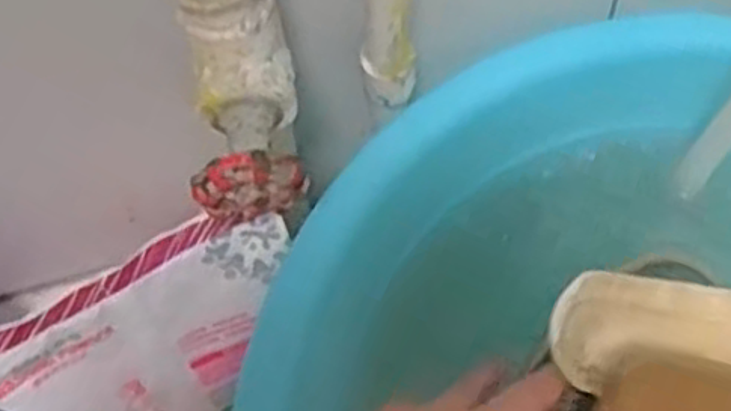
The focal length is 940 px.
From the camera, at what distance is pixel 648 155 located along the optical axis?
53.2 cm

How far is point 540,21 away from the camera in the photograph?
497 mm

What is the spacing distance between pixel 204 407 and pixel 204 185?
0.620 ft

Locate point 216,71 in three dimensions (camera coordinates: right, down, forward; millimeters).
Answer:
(-63, -58, 412)

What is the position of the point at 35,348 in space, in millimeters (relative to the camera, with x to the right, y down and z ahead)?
(-150, 64, 467)

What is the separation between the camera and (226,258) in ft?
1.619

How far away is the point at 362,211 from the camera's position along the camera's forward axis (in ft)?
1.572

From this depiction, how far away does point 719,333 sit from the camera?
48.0cm

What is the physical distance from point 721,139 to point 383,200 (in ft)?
0.601

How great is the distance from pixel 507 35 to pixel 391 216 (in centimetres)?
11.6

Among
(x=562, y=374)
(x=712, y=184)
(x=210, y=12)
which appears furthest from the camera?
(x=712, y=184)

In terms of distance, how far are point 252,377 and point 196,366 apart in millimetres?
78

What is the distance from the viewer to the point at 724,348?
0.480 metres

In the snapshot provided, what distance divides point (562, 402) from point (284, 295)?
143mm

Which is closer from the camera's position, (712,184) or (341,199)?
(341,199)

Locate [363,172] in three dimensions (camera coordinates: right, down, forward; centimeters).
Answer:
(0.0, -1.7, 48.3)

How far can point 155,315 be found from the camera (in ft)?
1.636

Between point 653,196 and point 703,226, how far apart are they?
0.129 feet

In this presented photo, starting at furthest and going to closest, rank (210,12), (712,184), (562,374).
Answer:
1. (712,184)
2. (562,374)
3. (210,12)

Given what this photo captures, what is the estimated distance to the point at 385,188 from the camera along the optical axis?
0.481 meters

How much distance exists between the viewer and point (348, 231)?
0.478 meters

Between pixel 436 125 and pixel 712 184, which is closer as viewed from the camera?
pixel 436 125

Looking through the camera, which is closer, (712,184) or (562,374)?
(562,374)
